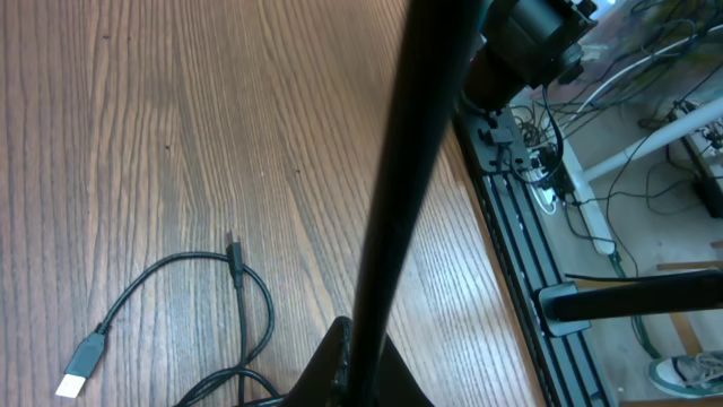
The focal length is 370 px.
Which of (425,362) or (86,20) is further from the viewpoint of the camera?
(86,20)

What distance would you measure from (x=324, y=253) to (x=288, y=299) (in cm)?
5.2

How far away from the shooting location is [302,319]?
1.027 ft

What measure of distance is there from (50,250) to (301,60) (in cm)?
29.0

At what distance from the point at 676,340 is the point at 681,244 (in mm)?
501

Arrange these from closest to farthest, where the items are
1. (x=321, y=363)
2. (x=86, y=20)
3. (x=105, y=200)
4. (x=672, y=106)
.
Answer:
(x=321, y=363) → (x=105, y=200) → (x=86, y=20) → (x=672, y=106)

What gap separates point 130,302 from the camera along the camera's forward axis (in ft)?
0.926

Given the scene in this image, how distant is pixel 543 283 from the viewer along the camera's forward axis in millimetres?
373

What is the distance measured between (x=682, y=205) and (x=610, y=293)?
6.420 feet

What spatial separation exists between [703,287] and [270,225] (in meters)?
0.330

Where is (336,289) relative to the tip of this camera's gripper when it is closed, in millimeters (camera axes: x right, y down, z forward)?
(-23, 43, 234)

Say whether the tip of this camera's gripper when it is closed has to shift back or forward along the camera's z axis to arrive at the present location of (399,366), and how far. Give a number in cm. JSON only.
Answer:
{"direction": "back", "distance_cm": 2.7}

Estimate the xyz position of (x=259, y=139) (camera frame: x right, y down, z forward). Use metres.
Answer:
(-0.102, -0.063, 0.361)

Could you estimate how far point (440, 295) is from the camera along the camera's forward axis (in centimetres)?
35.7

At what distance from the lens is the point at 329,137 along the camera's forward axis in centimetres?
38.3

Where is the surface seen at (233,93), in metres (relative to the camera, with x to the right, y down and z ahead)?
(-0.131, -0.112, 0.370)

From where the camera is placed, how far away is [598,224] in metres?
1.512

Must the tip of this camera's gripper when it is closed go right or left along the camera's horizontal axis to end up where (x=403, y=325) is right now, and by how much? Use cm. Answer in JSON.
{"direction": "right", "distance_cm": 3.9}

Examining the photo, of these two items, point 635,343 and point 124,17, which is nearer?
point 124,17

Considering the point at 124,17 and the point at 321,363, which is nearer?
the point at 321,363

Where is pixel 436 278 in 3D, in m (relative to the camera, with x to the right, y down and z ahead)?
(0.073, 0.073, 0.362)

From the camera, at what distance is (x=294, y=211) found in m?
0.345

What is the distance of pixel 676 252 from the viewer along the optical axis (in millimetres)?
1617

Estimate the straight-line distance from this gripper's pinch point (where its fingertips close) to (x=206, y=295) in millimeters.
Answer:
243

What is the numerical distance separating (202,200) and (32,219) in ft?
0.407

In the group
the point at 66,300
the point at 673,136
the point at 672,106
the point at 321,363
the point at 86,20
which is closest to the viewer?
the point at 321,363

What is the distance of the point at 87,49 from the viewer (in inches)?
13.55
